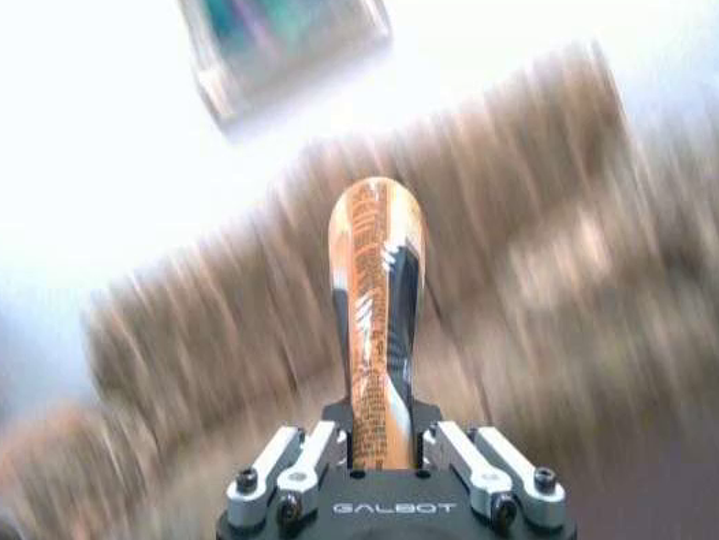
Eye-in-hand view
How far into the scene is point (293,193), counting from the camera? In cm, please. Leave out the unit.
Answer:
122.3
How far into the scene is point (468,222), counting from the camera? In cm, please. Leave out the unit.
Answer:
116.7
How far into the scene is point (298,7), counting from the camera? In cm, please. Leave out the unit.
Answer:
138.1
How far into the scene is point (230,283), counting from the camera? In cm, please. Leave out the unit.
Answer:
123.8
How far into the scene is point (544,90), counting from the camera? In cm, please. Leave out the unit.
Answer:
113.9
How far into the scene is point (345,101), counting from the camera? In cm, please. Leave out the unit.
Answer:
143.0
